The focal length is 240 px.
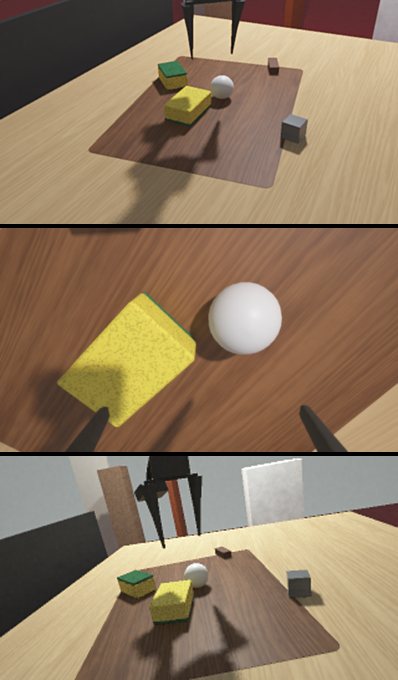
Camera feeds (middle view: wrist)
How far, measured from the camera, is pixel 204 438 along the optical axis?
280 millimetres

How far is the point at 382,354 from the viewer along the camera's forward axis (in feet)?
0.768

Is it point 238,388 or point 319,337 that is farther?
point 238,388

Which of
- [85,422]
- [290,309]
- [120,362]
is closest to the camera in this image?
[120,362]

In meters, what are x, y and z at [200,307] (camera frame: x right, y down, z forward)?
(0.001, -0.030, 0.222)

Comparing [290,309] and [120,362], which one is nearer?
[120,362]

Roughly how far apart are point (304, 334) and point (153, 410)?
0.173 meters

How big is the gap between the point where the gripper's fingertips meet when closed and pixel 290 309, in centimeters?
14.4

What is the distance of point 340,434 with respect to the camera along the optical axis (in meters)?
0.272

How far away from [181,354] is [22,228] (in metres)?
0.167

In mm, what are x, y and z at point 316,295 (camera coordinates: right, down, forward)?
(103, -39, 215)

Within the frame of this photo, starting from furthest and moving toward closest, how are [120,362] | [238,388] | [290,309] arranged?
[238,388] > [290,309] > [120,362]

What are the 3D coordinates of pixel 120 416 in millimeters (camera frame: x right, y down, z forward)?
(-70, 69, 221)

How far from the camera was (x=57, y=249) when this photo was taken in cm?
20.7

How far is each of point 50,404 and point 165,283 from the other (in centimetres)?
18.7

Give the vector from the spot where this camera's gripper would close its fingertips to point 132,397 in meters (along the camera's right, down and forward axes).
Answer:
(-0.060, 0.016, 0.095)

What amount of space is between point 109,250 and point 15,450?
0.272 metres

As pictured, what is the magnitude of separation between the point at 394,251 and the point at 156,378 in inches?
8.70

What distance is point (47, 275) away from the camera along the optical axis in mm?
216

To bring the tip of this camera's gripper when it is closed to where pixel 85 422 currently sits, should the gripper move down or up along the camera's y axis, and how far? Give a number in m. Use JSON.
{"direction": "down", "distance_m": 0.059}

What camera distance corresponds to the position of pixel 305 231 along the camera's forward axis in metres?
0.196

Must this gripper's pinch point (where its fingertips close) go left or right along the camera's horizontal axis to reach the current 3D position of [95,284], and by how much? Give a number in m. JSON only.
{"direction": "left", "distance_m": 0.094}

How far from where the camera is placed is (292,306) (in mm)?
219

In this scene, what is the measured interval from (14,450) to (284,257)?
1.213 feet

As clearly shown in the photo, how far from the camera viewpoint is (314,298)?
0.708ft

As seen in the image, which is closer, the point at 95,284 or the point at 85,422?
the point at 95,284

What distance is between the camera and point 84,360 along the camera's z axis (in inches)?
7.88
